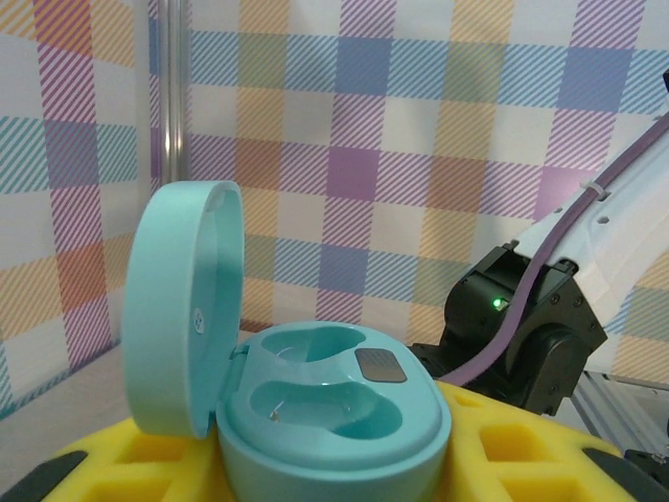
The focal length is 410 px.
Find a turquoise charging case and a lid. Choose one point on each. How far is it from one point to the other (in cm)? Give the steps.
Turquoise charging case: at (326, 412), depth ≈ 7.2 cm
Lid: at (182, 303), depth ≈ 5.5 cm
Offset in the image plane ≈ 2.9 cm
Depth offset = 7.2 - 5.5 = 1.7 cm
Straight-line distance = sqrt(offset in the image plane^2 + depth offset^2) = sqrt(2.9^2 + 1.7^2) = 3.4 cm
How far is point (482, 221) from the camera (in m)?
0.695
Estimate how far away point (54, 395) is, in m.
0.525
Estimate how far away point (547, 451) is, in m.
0.063
